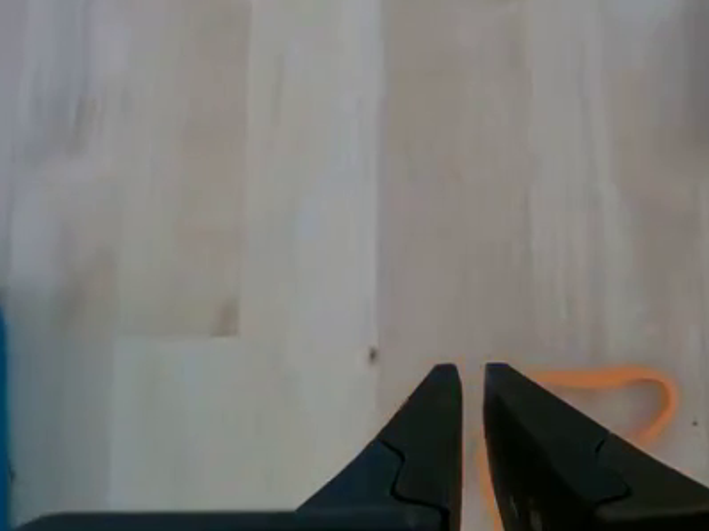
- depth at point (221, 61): 0.207 m
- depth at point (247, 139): 0.200 m
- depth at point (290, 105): 0.197 m
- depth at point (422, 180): 0.180 m
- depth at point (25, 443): 0.212 m
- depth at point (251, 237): 0.195 m
